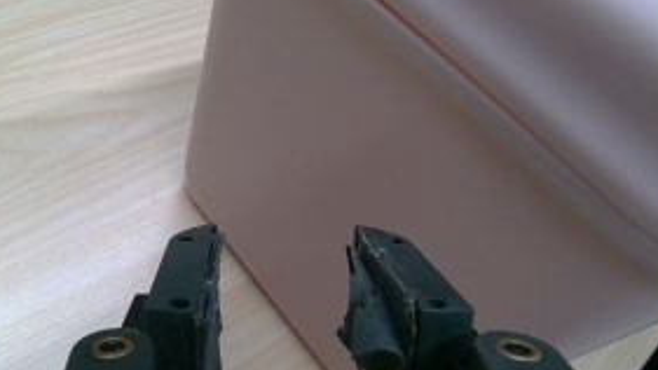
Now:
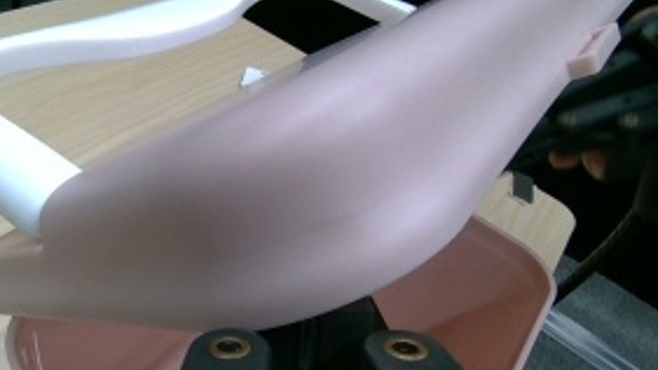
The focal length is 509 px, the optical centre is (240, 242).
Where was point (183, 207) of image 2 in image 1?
moved
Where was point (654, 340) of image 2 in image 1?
out of view
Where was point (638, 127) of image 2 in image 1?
out of view
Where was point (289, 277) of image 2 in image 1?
moved
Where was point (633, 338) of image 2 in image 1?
out of view
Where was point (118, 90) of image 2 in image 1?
out of view
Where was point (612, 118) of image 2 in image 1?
out of view
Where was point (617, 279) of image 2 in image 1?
out of view
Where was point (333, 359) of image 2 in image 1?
on the gripper
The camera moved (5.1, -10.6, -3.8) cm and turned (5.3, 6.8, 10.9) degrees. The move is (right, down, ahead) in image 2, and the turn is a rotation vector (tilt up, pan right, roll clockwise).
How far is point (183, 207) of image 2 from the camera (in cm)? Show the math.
Same point in image 1: it moved, so can't triangulate
Depth ≈ 8.1 cm
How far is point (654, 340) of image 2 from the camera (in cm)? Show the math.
Same point in image 1: out of view, so can't triangulate
Depth ≈ 129.2 cm
